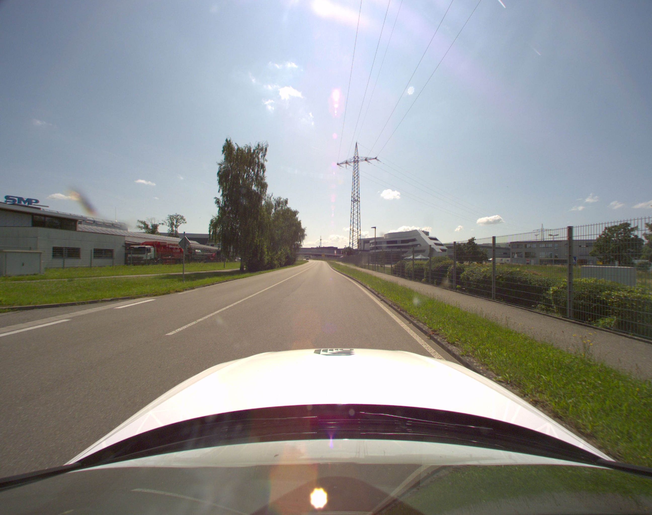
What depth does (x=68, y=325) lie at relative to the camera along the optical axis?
236 inches

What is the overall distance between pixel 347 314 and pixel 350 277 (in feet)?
38.0

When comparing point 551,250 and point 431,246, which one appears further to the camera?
point 431,246

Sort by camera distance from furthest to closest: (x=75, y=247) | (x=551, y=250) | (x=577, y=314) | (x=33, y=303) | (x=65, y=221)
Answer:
(x=65, y=221)
(x=75, y=247)
(x=33, y=303)
(x=577, y=314)
(x=551, y=250)

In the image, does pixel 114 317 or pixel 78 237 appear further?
pixel 78 237

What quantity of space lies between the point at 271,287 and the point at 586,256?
471 inches

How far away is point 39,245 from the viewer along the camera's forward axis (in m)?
24.8

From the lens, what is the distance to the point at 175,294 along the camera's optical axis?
1113 cm

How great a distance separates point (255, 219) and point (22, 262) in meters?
16.7

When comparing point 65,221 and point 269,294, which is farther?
point 65,221

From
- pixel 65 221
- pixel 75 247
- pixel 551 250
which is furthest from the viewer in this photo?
pixel 65 221

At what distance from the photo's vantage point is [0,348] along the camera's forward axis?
4412 mm

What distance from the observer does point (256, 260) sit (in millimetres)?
30315

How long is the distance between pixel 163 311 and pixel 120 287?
284 inches

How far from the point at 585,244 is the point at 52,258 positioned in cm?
3439

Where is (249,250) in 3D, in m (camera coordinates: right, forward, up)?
(-9.50, 28.55, 0.70)

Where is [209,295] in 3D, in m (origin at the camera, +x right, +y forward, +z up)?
(-5.18, 10.46, -1.68)

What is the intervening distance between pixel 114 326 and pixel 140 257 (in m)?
35.0

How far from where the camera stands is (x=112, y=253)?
33283mm

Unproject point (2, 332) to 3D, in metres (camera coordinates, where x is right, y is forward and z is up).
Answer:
(-7.48, 5.57, -1.71)

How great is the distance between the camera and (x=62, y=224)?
108 ft

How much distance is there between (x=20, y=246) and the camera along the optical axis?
80.7 ft

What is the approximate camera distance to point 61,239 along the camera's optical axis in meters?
26.8
